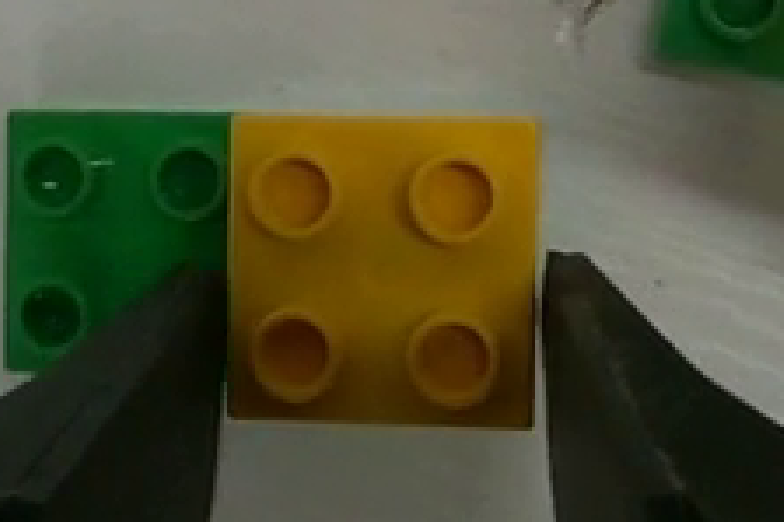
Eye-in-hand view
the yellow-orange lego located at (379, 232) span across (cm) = 3.0
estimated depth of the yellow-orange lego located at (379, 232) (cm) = 13.8
